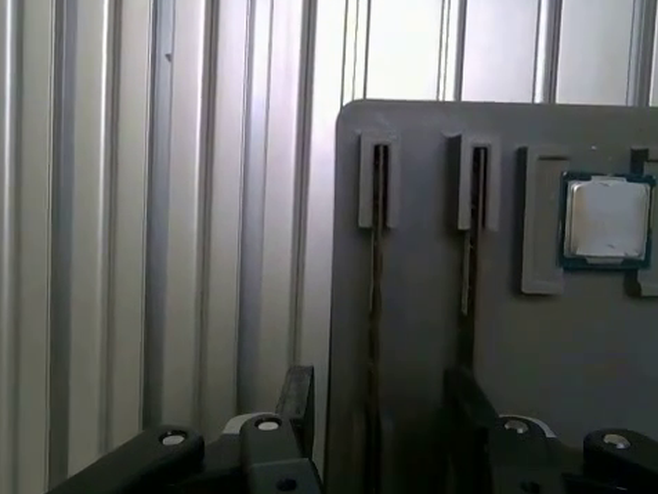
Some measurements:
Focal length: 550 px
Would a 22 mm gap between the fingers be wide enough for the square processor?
Nope
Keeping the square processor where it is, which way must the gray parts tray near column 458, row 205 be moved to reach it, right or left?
Right
